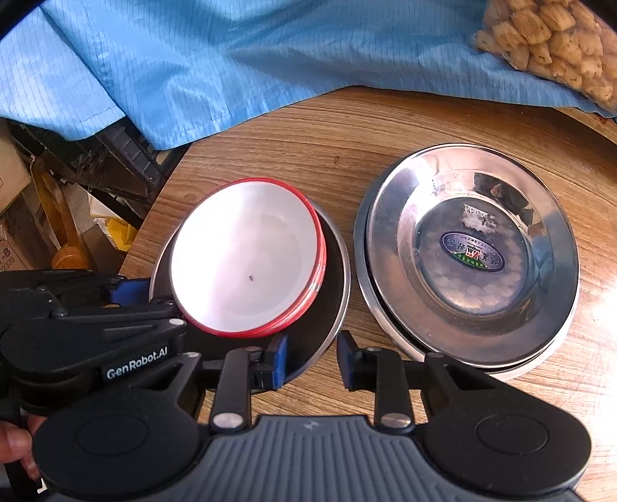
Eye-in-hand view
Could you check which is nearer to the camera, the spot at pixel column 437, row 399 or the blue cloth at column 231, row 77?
the spot at pixel column 437, row 399
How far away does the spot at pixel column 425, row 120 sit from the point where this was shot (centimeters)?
23.5 centimeters
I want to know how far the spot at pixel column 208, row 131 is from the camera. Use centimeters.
27.0 centimeters
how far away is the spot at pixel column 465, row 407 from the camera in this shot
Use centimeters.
5.5 centimeters
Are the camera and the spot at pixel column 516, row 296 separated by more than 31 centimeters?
no
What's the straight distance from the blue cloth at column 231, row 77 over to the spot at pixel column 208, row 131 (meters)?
0.065 meters
